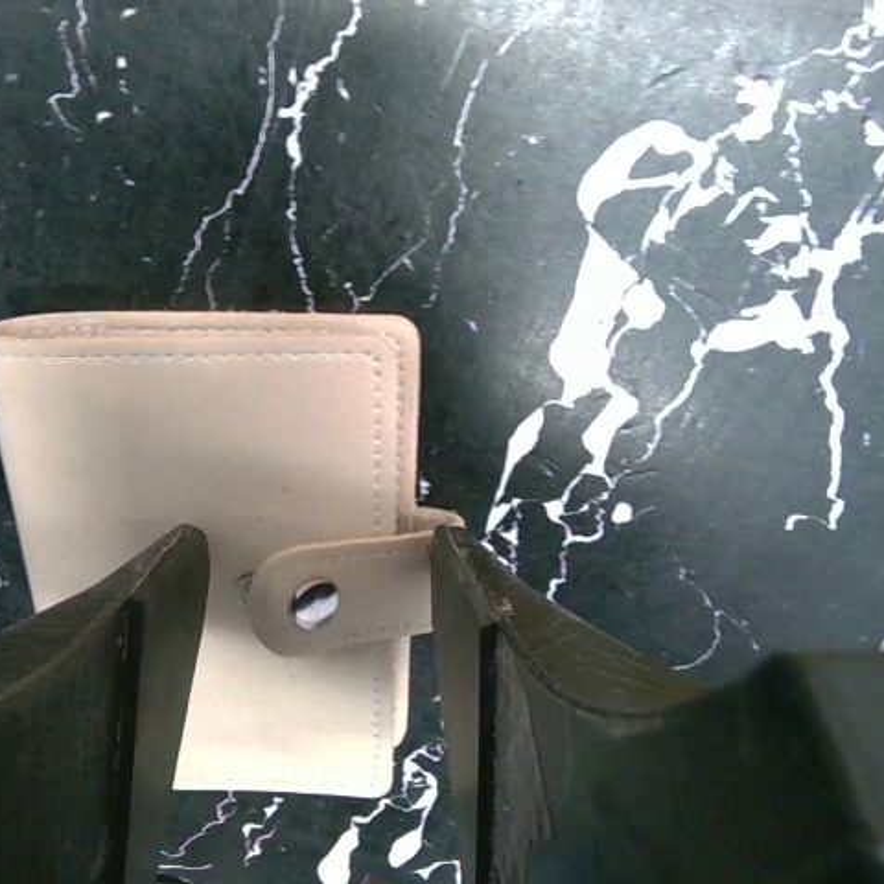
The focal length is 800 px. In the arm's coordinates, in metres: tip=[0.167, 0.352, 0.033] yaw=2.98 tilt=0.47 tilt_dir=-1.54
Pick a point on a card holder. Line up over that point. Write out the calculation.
Card holder: at (221, 422)
Going straight down, the gripper lands at: (314, 544)
Offset right in the picture ≈ -0.015 m
Offset up in the picture ≈ 0.025 m
Picture right, in the arm's axes = (cos(yaw), sin(yaw)) = (cos(2.98), sin(2.98)) = (-0.987, 0.161)
Picture up, in the arm's axes = (-sin(yaw), cos(yaw)) = (-0.161, -0.987)
Move = offset right · picture right + offset up · picture up = -0.015 · (-0.987, 0.161) + 0.025 · (-0.161, -0.987) = (0.011, -0.027) m
New position = tip + move = (0.167, 0.352) + (0.011, -0.027) = (0.178, 0.325) m
Distance to move = √(0.011² + (-0.027)²) = 0.029 m
Already lined up (within 0.02 m)? 0.029 ≥ 0.02, so no
